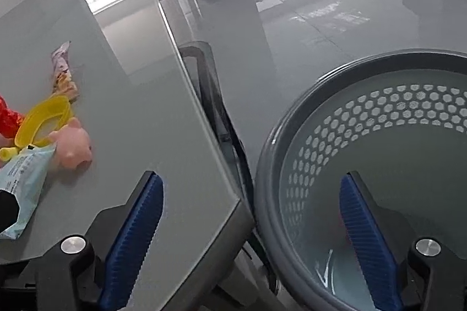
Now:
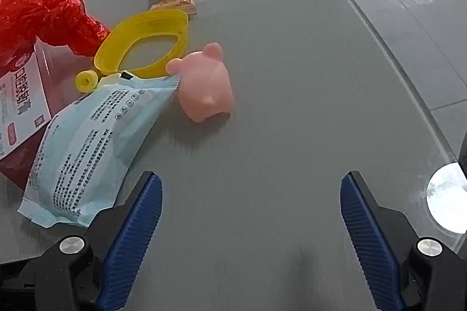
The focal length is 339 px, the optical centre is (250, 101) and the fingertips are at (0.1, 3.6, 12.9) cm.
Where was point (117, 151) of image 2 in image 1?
[25, 193]
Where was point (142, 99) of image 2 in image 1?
[35, 159]
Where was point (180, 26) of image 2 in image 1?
[65, 108]
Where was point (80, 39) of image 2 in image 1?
[5, 126]
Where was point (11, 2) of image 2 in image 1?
out of view
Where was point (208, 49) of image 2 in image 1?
[71, 122]
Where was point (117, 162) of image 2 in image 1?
[26, 200]
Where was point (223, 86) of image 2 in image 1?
[80, 144]
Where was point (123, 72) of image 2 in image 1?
[29, 145]
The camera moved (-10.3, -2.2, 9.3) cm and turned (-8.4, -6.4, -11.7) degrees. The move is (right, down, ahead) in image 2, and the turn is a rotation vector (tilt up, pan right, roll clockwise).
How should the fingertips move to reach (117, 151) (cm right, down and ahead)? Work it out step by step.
In image 1: (25, 193)
Lens distortion: too large to triangulate
Depth ≈ 16.6 cm
Right of the camera ≈ -7.0 cm
Down from the camera ≈ 2.6 cm
Offset = (right, down, depth) - fingertips = (-7.0, 2.6, 16.6) - (0.1, 3.6, 12.9) = (-7.1, -1.0, 3.7) cm
Is that point where the fingertips would close? no
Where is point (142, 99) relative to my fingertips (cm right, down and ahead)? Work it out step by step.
In image 1: (35, 159)
Lens distortion: too large to triangulate
Depth ≈ 17.8 cm
Right of the camera ≈ -5.9 cm
Down from the camera ≈ -0.1 cm
Offset = (right, down, depth) - fingertips = (-5.9, -0.1, 17.8) - (0.1, 3.6, 12.9) = (-6.0, -3.7, 4.9) cm
Is that point where the fingertips would close? no
